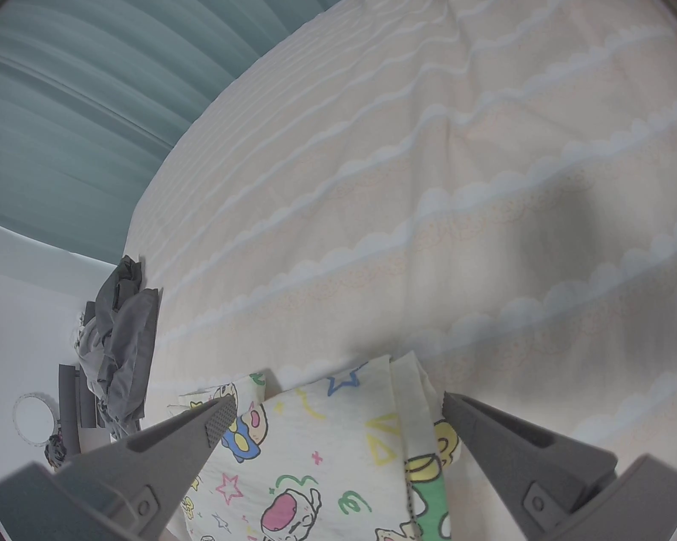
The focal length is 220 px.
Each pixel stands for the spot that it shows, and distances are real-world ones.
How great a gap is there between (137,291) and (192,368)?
1.251ft

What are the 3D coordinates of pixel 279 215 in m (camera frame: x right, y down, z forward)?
(-0.059, -0.057, 0.219)

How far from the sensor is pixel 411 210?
145 mm

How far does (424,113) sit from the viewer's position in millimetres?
161

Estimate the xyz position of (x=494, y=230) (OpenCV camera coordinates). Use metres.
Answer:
(0.091, -0.025, 0.114)

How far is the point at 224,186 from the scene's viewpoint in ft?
1.065

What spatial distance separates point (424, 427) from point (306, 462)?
0.068 metres

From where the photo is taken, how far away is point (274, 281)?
0.193m

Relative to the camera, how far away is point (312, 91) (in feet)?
0.937

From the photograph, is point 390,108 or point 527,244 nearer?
point 527,244

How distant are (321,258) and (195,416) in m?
0.136

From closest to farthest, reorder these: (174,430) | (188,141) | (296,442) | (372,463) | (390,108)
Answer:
(174,430)
(372,463)
(296,442)
(390,108)
(188,141)

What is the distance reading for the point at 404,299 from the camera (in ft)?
0.431

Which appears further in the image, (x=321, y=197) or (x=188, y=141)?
(x=188, y=141)

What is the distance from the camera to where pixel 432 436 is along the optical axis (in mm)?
72

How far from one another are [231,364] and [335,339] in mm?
124

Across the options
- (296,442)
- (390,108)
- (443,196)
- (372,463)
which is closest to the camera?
(372,463)

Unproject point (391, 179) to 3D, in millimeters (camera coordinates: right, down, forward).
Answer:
(40, -70, 162)

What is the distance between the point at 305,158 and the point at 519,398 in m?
0.270

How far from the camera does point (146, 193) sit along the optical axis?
93.0 cm

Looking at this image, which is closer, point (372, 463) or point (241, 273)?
point (372, 463)

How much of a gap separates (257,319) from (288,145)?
0.213 metres

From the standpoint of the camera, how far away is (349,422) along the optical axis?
0.296 ft
